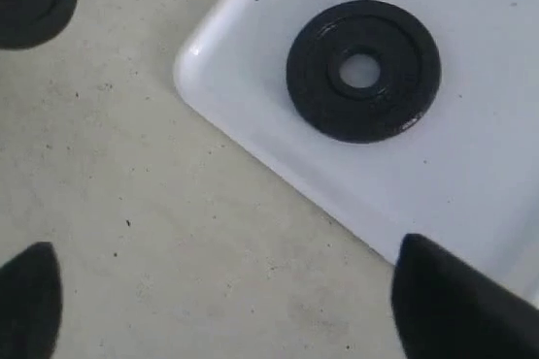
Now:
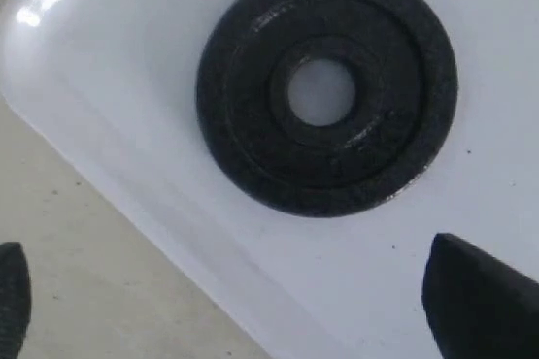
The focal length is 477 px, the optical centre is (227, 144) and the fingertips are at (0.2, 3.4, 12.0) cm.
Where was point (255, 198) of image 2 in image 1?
[325, 132]
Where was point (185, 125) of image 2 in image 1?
[281, 97]
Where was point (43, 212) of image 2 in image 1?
[204, 165]
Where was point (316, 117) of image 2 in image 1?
[358, 84]
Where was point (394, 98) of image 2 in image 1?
[402, 67]
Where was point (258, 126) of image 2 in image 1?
[323, 91]
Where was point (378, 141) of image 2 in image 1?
[396, 92]
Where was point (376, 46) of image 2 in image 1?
[387, 41]
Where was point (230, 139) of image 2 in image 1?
[307, 99]
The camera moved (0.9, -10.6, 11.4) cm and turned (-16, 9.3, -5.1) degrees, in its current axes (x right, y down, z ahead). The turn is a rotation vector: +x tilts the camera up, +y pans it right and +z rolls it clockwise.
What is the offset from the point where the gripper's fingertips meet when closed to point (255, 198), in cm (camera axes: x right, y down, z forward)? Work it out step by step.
In image 1: (325, 132)
Lens distortion: small
Without the rotation = (325, 132) rotated by (16, -9.3, 5.1) degrees = (255, 1)
Shift in y = 1 - 198 = -197 px
Pixels from centre = 1 - 144 = -143 px
Depth = (focal length * move down - pixels from centre * move ahead) / shift = (477 * (-10.6) - (-143) * 11.4) / (-197) = (-5056.2 - (-1630.2)) / (-197) = -3426 / (-197) = 17.4 cm
Right of the camera = (x - centre x) * depth / focal length = (255 - 227) * 17.4 / 477 = 1.0 cm
Down from the camera = (y - centre y) * depth / focal length = (198 - 144) * 17.4 / 477 = 2.0 cm
From the fingertips = (right, down, depth) - fingertips = (1.0, 2.0, 17.4) - (0.2, 3.4, 12.0) = (0.8, -1.4, 5.4) cm
Between the fingers? no
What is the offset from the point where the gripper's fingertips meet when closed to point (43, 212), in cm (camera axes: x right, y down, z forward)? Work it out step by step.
In image 1: (204, 165)
Lens distortion: small
Without the rotation = (204, 165) rotated by (16, -9.3, 5.1) degrees = (127, 23)
Shift in y = 23 - 212 = -189 px
Pixels from centre = 23 - 144 = -121 px
Depth = (focal length * move down - pixels from centre * move ahead) / shift = (477 * (-10.6) - (-121) * 11.4) / (-189) = (-5056.2 - (-1379.4)) / (-189) = -3676.8 / (-189) = 19.5 cm
Right of the camera = (x - centre x) * depth / focal length = (43 - 227) * 19.5 / 477 = -7.5 cm
Down from the camera = (y - centre y) * depth / focal length = (212 - 144) * 19.5 / 477 = 2.8 cm
From the fingertips = (right, down, depth) - fingertips = (-7.5, 2.8, 19.5) - (0.2, 3.4, 12.0) = (-7.7, -0.6, 7.5) cm
Between the fingers? no
